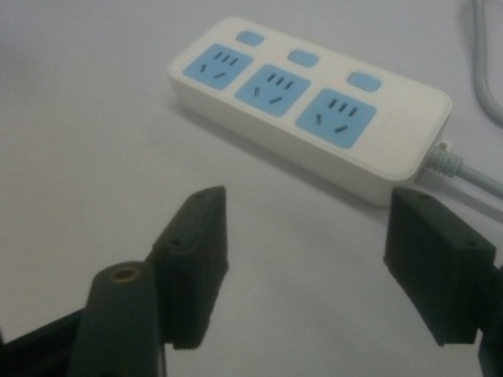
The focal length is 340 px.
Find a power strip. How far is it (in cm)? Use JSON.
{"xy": [332, 112], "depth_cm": 18.8}
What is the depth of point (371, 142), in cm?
17.6
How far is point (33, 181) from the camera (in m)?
0.216
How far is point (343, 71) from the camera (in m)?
0.204
